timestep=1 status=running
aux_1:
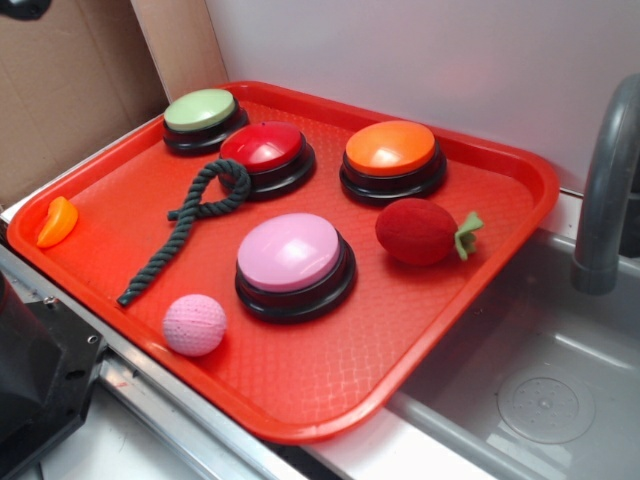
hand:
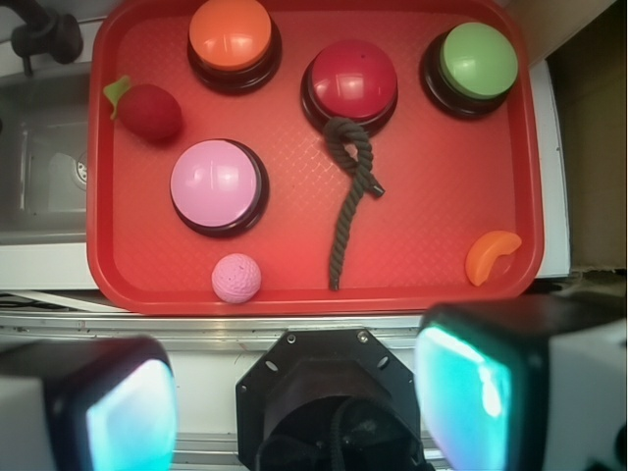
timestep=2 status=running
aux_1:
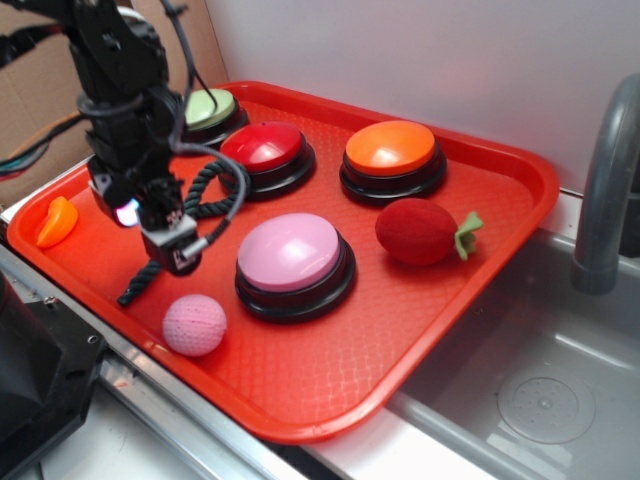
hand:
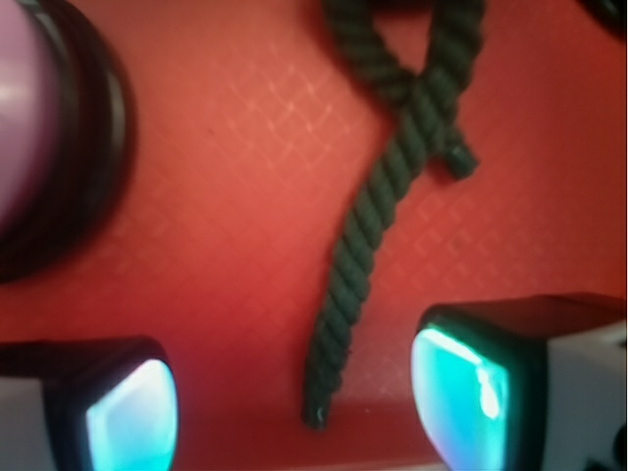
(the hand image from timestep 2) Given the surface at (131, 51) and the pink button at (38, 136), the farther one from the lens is the surface at (131, 51).
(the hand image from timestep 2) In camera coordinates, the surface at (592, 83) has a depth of 0.11 meters.
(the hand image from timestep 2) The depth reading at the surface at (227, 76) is 0.10 meters.
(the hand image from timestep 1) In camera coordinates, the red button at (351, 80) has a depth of 0.26 meters.
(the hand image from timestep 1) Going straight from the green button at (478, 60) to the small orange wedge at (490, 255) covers 0.17 meters.
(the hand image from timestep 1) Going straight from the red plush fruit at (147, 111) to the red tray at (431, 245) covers 0.27 meters.
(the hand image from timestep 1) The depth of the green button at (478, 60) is 0.26 meters.
